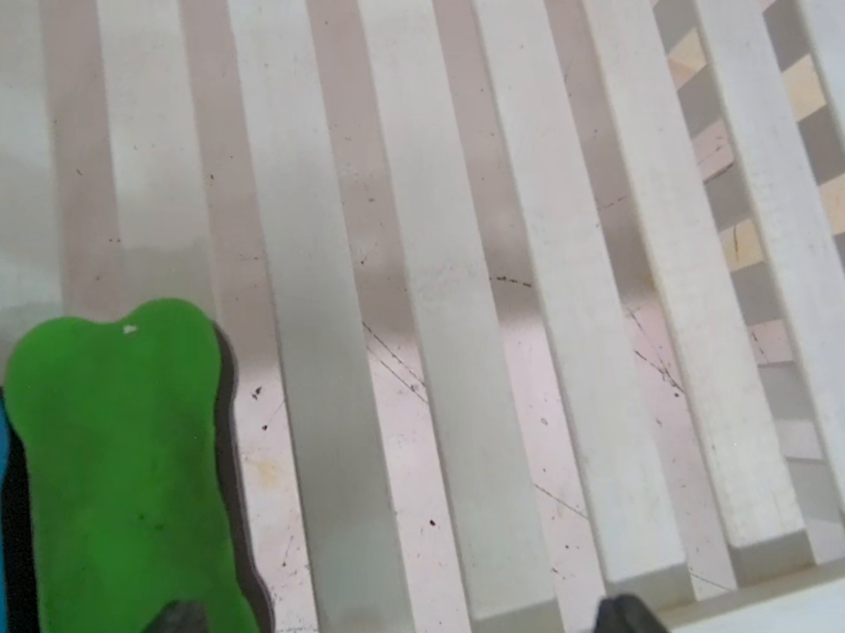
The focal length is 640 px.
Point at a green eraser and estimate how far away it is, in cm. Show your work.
Position in the image: (118, 392)
Opposite edges: (31, 527), (240, 511)
Size in the image = sqrt((240 - 31)^2 + (527 - 511)^2) = 210 px
Real size: about 3.5 cm
Distance from the camera = focal length * real size / size in the image = 640 * 3.5 / 210 = 10.7 cm
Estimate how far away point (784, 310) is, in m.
0.160
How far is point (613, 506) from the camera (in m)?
0.143
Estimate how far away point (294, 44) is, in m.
0.158
